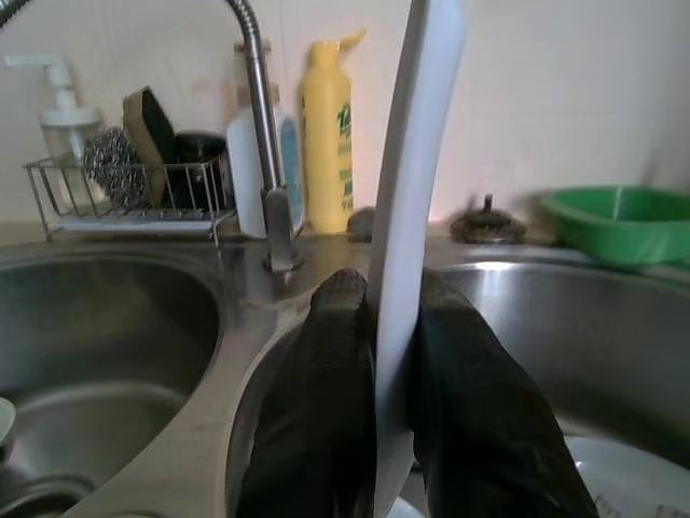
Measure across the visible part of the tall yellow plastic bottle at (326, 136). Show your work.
Physical span ≈ 18.9 cm
Endpoints: (320, 233), (333, 40)
Span in pixels = √((333 - 320)² + (233 - 40)²) = 193 px
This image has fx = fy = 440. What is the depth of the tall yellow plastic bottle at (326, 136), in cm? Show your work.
Distance from the camera = focal length · physical span / span in pixels = 440 · 18.9 / 193 = 43.1 cm
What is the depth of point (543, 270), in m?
0.383
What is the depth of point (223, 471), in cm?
20.1
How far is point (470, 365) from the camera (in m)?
0.061
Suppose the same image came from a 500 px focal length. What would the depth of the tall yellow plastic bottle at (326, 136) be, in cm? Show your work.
Distance from the camera = focal length · physical span / span in pixels = 500 · 18.9 / 193 = 49.0 cm
